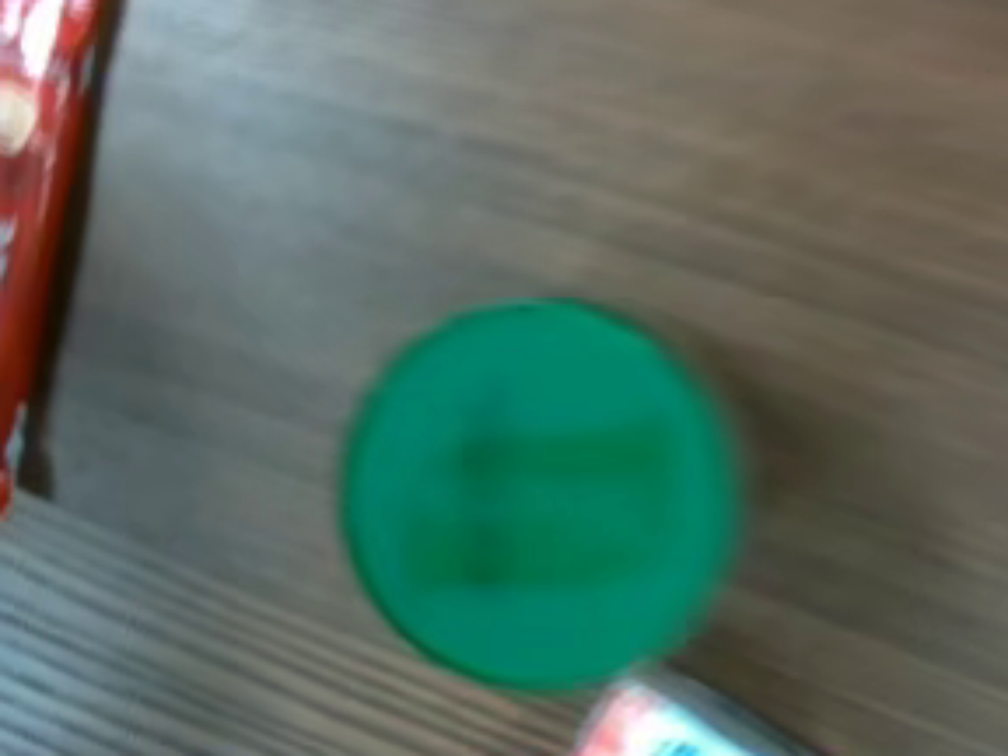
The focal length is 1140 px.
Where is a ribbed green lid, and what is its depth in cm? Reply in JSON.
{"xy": [544, 484], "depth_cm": 18.6}
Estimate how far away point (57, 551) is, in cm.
31.1
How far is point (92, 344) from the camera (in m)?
0.300
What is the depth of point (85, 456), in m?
0.305
